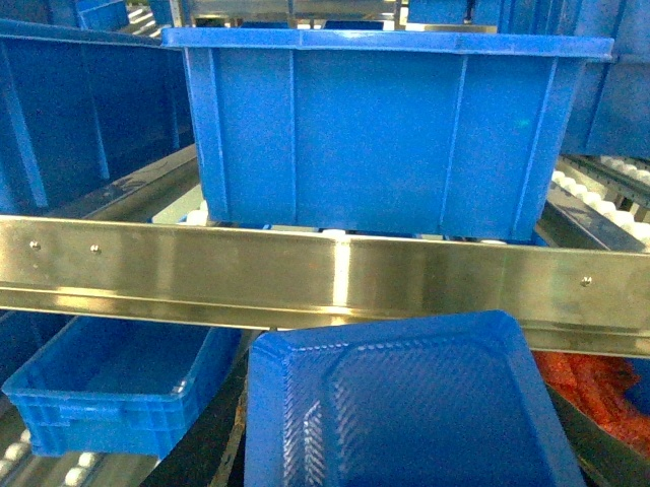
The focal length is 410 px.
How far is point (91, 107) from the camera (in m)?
0.438
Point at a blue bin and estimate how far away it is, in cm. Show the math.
Position in the image: (391, 132)
Edge pixels: (194, 126), (560, 138)
Span in the image = √((560 − 194)² + (138 − 126)²) = 366 px
Actual span ≈ 30.6 cm
Depth = focal length × actual span / span in the image = 410 × 30.6 / 366 = 34.3 cm
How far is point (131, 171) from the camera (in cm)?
51.8
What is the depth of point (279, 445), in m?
0.061
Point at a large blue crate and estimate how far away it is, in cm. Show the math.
Position in the image: (425, 401)
Edge pixels: (249, 399), (548, 399)
Span in the image = 548 − 249 = 299 px
Actual span ≈ 4.8 cm
Depth = focal length × actual span / span in the image = 410 × 4.8 / 299 = 6.6 cm
